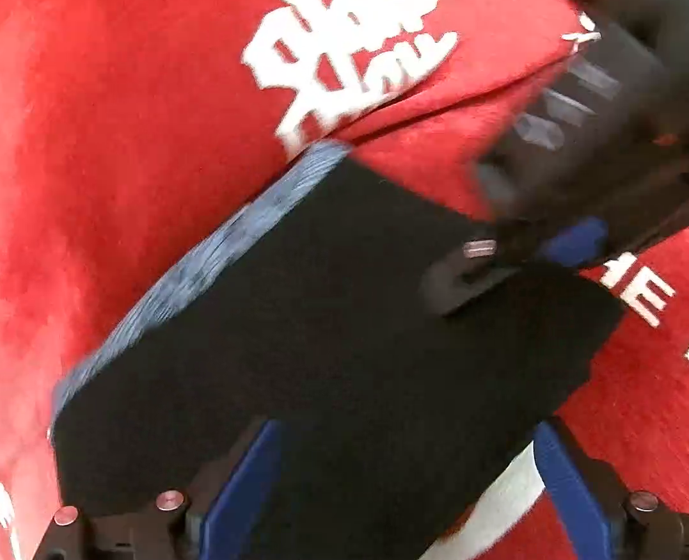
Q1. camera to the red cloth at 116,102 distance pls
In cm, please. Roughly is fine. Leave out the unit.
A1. 21

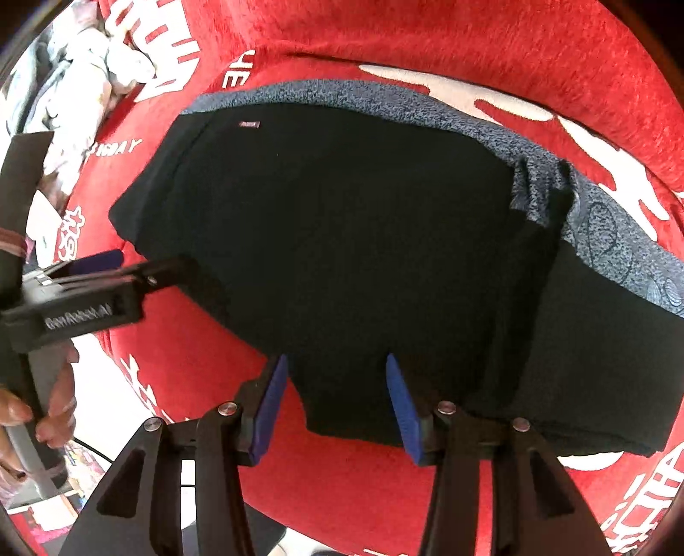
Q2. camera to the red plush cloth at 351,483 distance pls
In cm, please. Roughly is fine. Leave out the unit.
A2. 14

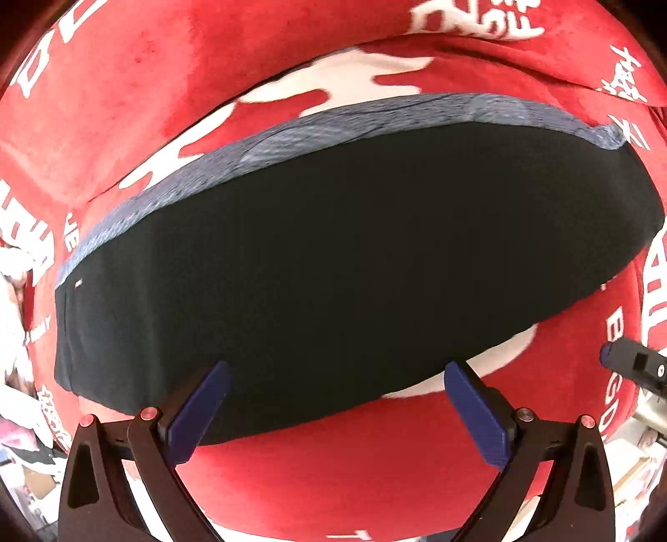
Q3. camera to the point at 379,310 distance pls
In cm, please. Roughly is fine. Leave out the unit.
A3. 12

